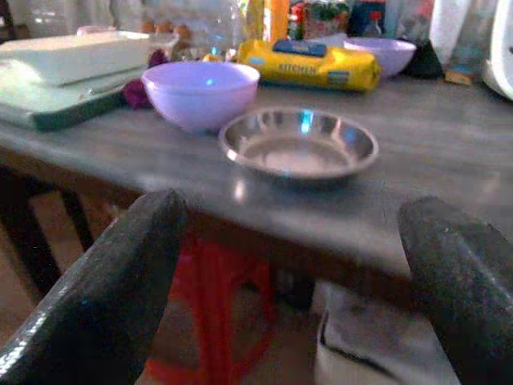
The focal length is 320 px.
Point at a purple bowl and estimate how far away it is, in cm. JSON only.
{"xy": [198, 95], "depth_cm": 34.6}
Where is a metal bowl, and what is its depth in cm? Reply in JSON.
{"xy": [303, 144], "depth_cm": 35.7}
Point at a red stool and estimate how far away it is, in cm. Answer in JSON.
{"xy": [211, 272], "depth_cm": 58.9}
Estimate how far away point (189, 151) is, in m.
0.362
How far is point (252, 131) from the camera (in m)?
0.354
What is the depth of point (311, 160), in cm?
33.4
